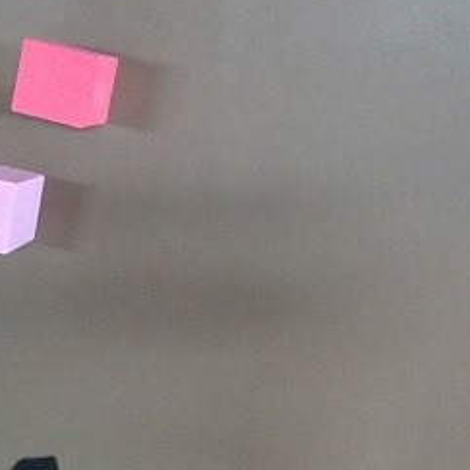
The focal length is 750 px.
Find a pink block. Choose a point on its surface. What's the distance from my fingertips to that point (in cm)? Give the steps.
Where the fingertips would meet: pixel (281, 467), depth ≈ 16.4 cm
Pink block: pixel (66, 84), depth ≈ 60.2 cm
Forward = object depth - fingertip depth = 60.2 - 16.4 = 43.8 cm
Right of the fingertips ≈ -20.2 cm
Down from the fingertips ≈ -14.9 cm
Straight-line distance = √(forward² + right² + down²) = √(43.8² + (-20.2)² + (-14.9)²) = 50.5 cm
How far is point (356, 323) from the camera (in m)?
0.688
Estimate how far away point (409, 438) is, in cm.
70.5
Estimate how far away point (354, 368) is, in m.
0.696
